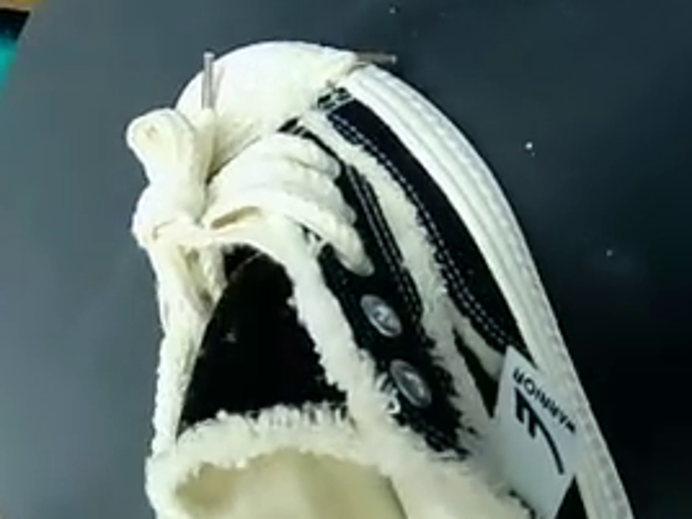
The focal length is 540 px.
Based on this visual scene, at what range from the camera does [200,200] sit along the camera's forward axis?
143 millimetres

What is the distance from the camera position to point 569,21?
165 mm

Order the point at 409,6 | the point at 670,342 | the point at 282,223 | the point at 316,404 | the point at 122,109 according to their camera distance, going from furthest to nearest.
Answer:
the point at 122,109 → the point at 409,6 → the point at 670,342 → the point at 282,223 → the point at 316,404

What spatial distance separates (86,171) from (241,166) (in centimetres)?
24.5

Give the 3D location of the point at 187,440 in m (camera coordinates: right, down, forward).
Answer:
(-0.029, 0.033, 0.092)

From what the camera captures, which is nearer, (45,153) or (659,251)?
(659,251)

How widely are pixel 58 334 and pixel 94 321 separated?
6.2 cm

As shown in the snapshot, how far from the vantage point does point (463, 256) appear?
0.492ft

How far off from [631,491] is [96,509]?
36.3 cm

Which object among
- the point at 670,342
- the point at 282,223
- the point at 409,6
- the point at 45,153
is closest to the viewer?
the point at 282,223

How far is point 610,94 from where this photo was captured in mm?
159

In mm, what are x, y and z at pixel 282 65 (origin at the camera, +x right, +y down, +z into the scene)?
(-18, -65, 172)

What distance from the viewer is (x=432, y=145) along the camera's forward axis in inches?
6.51

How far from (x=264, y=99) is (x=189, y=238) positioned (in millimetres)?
55

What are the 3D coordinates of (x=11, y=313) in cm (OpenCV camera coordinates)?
(-30.2, 4.1, 42.6)

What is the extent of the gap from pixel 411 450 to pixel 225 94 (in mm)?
131

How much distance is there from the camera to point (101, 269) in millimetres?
327

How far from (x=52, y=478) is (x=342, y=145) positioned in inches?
16.07

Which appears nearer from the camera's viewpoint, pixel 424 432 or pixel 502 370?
pixel 424 432

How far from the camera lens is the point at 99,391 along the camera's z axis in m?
0.332

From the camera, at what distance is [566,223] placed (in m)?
0.169

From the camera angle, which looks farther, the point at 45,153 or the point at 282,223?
the point at 45,153

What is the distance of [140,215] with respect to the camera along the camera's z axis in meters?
0.143
